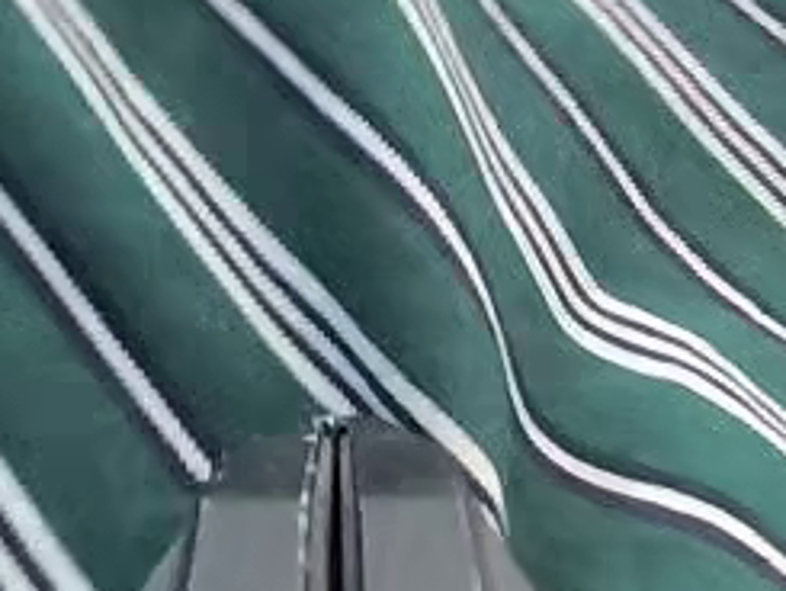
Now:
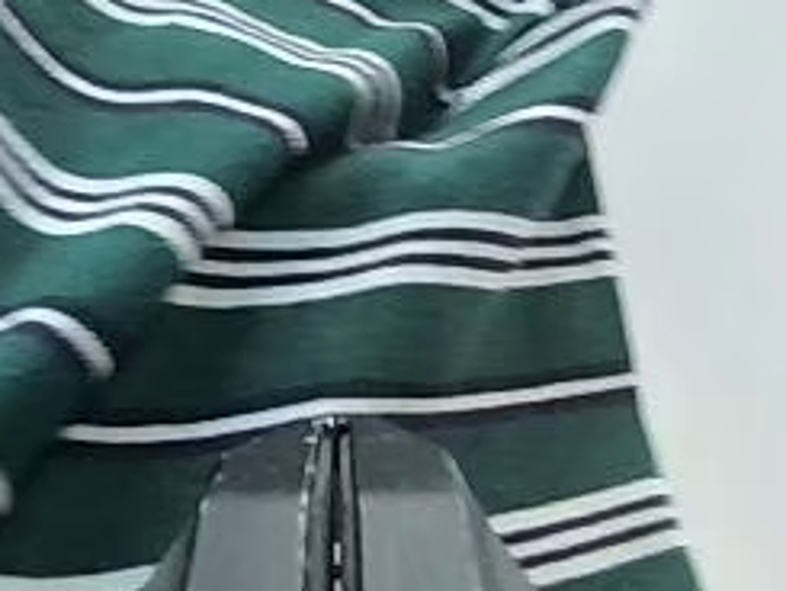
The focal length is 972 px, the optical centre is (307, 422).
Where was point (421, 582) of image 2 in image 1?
on the gripper
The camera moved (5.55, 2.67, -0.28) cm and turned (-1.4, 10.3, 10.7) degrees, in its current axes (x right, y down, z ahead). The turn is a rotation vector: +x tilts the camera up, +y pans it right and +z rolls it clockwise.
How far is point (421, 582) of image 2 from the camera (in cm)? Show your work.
In image 1: it moves with the camera, so can't triangulate
Depth ≈ 6.5 cm
